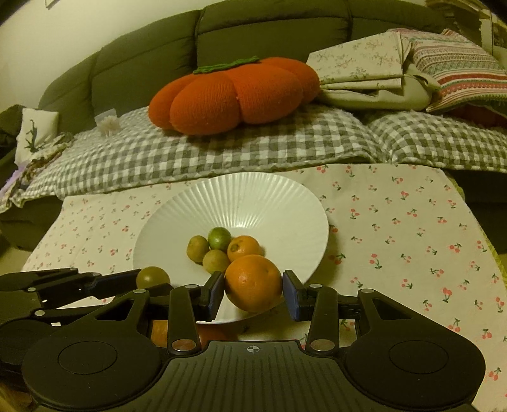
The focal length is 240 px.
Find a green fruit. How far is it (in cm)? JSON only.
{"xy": [198, 248], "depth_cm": 24.2}
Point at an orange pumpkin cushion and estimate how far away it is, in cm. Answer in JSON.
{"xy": [210, 100], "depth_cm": 34.2}
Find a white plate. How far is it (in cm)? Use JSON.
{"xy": [270, 208], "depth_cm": 28.5}
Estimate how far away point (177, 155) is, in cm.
40.1
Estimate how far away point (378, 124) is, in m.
0.432
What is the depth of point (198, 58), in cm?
75.1
